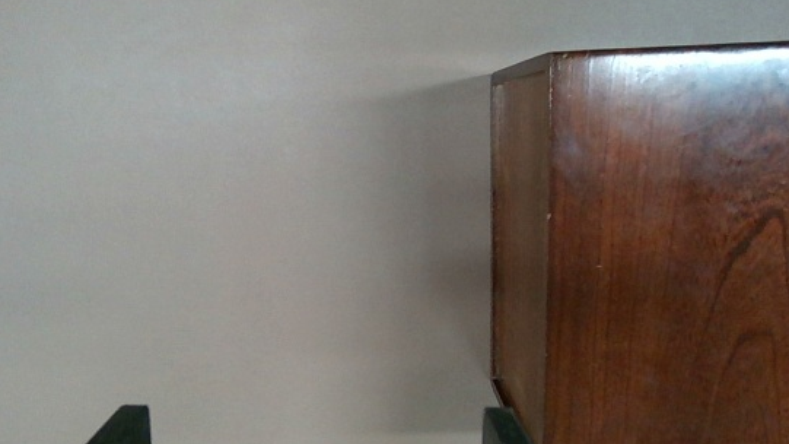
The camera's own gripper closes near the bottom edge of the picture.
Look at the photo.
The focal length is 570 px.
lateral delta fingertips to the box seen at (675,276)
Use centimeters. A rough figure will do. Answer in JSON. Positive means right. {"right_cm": 24}
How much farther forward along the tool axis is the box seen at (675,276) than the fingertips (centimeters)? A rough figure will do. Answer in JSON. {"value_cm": 24}
